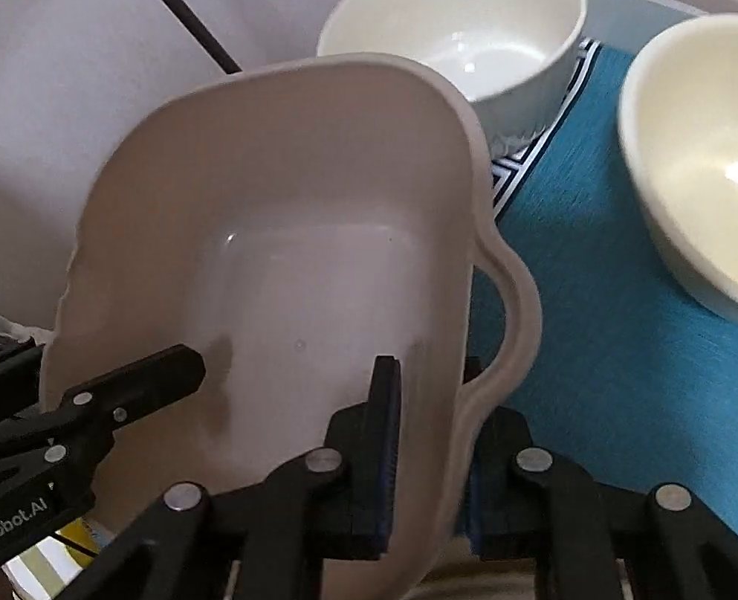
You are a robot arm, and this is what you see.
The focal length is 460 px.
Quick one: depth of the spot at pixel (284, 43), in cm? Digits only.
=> 57.7
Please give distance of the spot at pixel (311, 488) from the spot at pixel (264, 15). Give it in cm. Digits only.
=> 63.1
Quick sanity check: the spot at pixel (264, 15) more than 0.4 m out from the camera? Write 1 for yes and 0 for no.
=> 1
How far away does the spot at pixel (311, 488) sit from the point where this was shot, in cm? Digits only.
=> 7.2
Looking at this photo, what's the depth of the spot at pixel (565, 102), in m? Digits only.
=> 0.162
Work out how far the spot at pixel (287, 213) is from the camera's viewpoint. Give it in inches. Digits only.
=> 6.5
